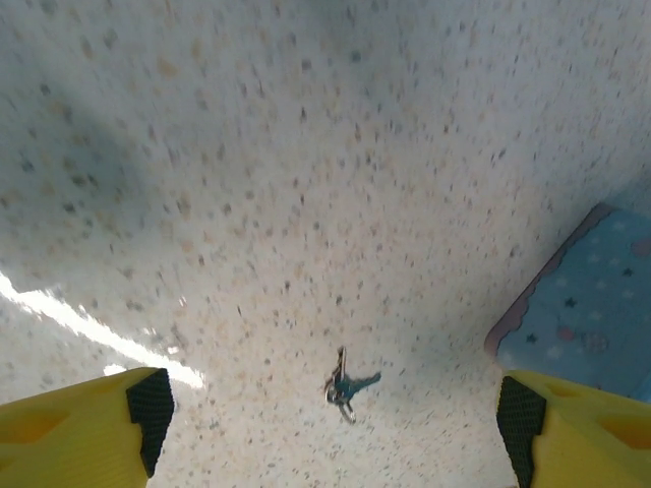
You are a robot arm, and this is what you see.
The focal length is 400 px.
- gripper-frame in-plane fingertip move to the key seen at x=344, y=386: right 7mm, then down 81mm
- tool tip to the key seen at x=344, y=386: 112mm
